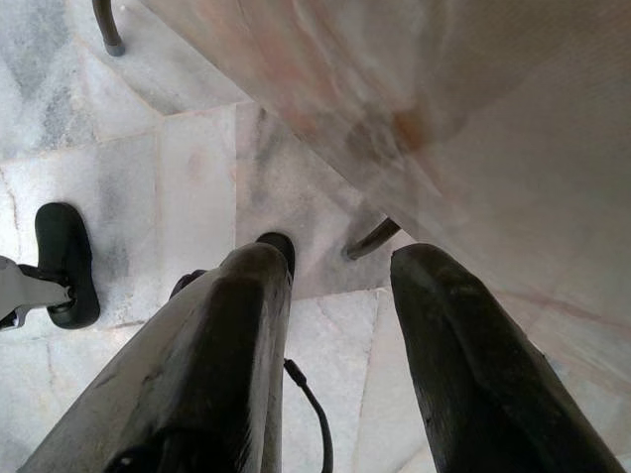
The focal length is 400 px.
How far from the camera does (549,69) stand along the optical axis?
8.3 centimetres

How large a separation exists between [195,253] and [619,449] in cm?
81.3

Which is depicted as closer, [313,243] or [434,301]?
[434,301]

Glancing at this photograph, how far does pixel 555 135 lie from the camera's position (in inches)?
3.99

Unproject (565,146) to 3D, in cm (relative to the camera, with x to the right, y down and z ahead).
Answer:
(6.4, -2.3, 10.2)

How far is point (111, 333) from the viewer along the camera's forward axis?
25.30 inches

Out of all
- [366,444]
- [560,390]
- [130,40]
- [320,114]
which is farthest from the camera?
[366,444]

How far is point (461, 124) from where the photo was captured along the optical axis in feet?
0.429

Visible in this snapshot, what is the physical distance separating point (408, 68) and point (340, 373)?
611 millimetres

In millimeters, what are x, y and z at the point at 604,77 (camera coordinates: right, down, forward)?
(55, -30, 75)

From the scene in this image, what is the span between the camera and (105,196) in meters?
0.618

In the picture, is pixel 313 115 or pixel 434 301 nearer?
pixel 434 301

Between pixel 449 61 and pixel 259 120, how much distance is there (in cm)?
53.6

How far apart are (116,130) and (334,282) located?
41.2 cm

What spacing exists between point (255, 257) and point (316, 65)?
0.113m

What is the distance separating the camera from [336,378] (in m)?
0.668

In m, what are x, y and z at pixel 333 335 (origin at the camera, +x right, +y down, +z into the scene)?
(0.030, 0.163, 0.659)

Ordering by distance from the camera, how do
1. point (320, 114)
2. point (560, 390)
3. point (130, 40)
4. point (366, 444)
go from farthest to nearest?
point (366, 444) → point (130, 40) → point (320, 114) → point (560, 390)

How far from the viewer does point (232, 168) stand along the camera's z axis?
61.8 cm

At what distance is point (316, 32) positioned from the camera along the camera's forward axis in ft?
0.481

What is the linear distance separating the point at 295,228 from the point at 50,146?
1.299 feet

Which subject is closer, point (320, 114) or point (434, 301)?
point (434, 301)

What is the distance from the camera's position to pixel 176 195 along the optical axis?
620 millimetres
